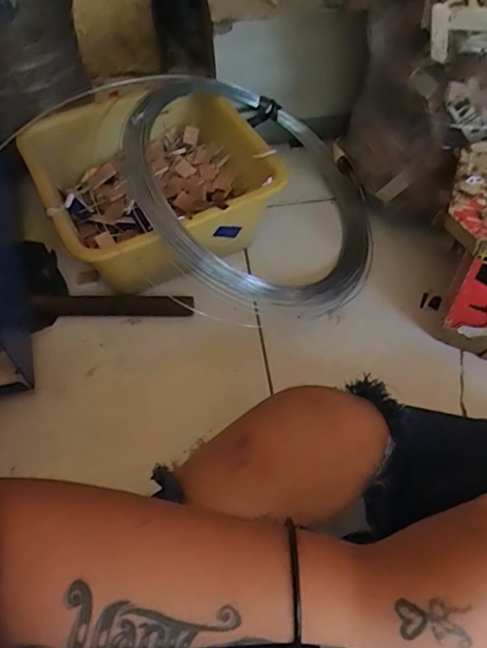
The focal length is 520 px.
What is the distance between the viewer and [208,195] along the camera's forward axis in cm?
67.0

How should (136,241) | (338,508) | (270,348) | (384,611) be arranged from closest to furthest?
(384,611), (338,508), (136,241), (270,348)

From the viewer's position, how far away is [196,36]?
39.88 inches

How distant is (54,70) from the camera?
26.45 inches

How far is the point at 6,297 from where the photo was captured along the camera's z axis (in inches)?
23.80

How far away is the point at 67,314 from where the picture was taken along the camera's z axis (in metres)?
0.636

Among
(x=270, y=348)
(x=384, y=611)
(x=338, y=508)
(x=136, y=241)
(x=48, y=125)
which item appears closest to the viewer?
(x=384, y=611)

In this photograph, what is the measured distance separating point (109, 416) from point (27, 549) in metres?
0.342

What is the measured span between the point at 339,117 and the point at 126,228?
388 mm

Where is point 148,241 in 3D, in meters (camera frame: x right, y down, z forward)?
(-0.102, -0.089, 0.558)

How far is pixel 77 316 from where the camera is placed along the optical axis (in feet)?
2.099

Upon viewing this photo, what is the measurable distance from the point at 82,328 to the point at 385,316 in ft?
1.220

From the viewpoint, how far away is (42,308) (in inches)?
24.32

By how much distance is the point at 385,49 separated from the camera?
0.615 m

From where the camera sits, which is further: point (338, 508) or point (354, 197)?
point (354, 197)

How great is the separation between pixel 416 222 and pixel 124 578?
1.892 ft

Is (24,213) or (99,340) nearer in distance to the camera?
(99,340)

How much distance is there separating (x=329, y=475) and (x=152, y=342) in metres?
0.313

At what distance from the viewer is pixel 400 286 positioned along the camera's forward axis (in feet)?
2.180

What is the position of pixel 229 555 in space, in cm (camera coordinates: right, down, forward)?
(-0.7, 11.4, 25.5)

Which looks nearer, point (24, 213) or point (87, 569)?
point (87, 569)

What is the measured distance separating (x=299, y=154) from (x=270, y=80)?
11.5cm

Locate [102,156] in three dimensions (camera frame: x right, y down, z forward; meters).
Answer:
(-0.202, -0.239, 0.742)
